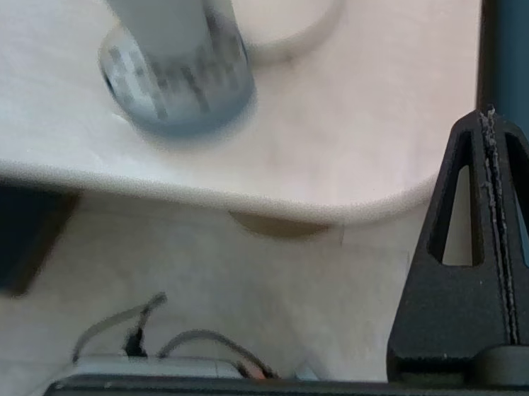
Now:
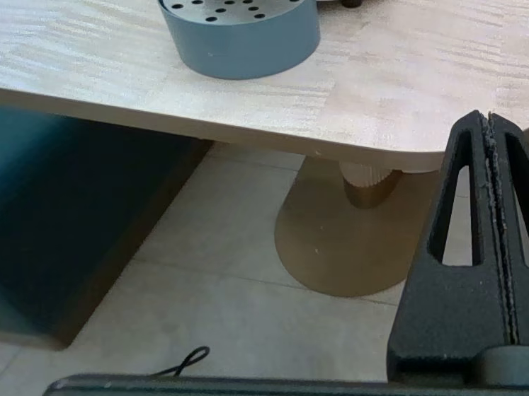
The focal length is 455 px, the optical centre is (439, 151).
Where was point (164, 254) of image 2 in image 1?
[108, 203]
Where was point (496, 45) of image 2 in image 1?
[409, 95]
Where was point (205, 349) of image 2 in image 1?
[163, 296]
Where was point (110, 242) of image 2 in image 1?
[51, 197]
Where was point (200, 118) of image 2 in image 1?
[155, 183]
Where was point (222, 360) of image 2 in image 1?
[178, 299]
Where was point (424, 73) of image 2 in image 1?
[346, 127]
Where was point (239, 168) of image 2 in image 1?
hidden
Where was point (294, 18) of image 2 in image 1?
[230, 86]
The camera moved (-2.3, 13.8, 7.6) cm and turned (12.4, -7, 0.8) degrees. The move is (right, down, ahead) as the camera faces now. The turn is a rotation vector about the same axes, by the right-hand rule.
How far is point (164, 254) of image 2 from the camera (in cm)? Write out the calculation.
In image 1: (108, 203)
Lens distortion: small
Corrected for the turn = (108, 203) rotated by (-12.4, 7, -0.8) degrees = (175, 303)
Disparity in y = 303 − 254 = 49 px
Pixels from centre = 303 − 151 = 152 px
Depth = (focal length × move down − pixels from centre × move ahead) ÷ disparity = (455 × 13.8 − 152 × 7.6) ÷ 49 = (6279 − 1155.2) ÷ 49 = 5123.8 ÷ 49 = 104.6 cm
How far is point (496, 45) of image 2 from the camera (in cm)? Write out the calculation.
In image 1: (409, 95)
Lens distortion: small
Corrected for the turn = (409, 95) rotated by (-12.4, 7, -0.8) degrees = (465, 194)
Disparity in y = 194 − 45 = 149 px
Pixels from centre = 194 − 151 = 43 px
Depth = (focal length × move down − pixels from centre × move ahead) ÷ disparity = (455 × 13.8 − 43 × 7.6) ÷ 149 = (6279 − 326.8) ÷ 149 = 5952.2 ÷ 149 = 39.9 cm
